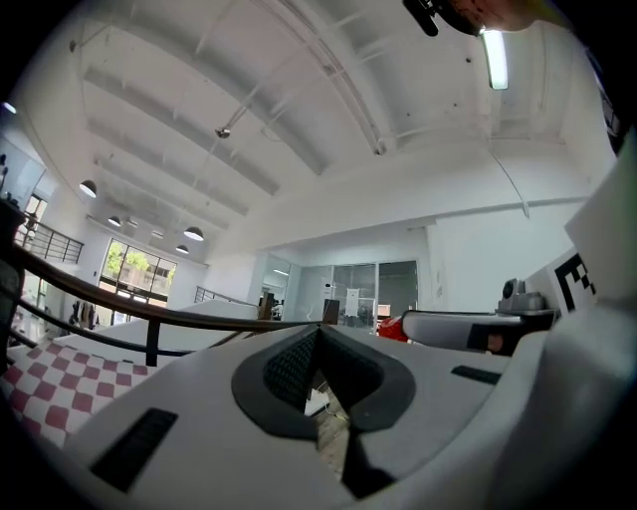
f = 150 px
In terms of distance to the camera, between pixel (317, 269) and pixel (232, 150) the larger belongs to pixel (317, 269).
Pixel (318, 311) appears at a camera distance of 3.89 metres.
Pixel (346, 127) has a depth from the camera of 1.83 metres.
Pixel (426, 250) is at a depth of 2.76 metres.
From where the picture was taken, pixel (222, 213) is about 4.34 metres away.
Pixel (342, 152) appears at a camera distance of 2.26 metres.
